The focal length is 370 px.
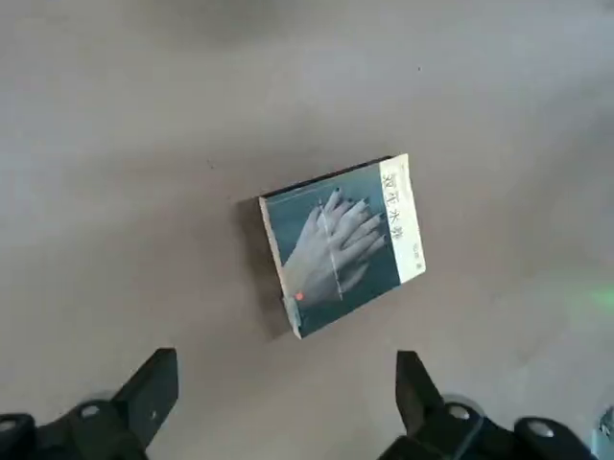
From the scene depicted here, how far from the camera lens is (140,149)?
0.339m

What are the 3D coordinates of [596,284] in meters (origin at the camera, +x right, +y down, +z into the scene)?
(0.624, 0.106, 0.801)

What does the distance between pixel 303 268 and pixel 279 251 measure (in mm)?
38

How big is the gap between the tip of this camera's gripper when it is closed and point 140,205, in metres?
0.255

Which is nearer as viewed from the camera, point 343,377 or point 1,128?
point 1,128

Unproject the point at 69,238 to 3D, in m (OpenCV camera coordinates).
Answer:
(-0.209, 0.002, 0.323)

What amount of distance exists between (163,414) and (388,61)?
0.452 meters

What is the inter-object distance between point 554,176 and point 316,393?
1.837 feet

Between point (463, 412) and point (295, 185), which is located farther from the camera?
point (295, 185)

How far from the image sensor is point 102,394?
1.165 feet

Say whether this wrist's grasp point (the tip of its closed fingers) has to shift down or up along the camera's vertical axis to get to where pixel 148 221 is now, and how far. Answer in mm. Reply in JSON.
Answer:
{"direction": "up", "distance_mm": 63}

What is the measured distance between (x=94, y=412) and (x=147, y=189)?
28.3cm

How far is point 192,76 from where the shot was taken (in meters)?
0.350

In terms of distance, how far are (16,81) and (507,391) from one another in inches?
32.95

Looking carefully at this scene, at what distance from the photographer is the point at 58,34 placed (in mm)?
298

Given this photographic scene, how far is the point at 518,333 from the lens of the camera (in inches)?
26.89

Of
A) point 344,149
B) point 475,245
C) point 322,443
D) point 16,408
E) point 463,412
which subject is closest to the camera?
point 463,412

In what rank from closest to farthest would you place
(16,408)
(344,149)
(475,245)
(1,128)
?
(1,128) < (16,408) < (344,149) < (475,245)

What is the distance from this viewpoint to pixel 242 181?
1.285 feet

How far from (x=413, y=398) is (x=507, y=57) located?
1.994 ft

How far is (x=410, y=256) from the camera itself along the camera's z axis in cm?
49.7

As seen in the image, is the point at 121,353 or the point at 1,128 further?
the point at 121,353

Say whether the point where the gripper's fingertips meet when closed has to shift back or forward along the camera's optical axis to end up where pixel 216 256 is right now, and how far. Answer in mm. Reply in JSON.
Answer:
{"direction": "forward", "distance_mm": 234}

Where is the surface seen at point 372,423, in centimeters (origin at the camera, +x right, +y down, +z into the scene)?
(9.3, 27.2, 53.6)

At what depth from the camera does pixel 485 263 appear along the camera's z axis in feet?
1.988

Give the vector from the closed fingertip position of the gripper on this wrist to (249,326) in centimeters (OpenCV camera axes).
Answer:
(-5.8, 5.3, 26.6)

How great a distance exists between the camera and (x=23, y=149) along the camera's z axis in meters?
0.298
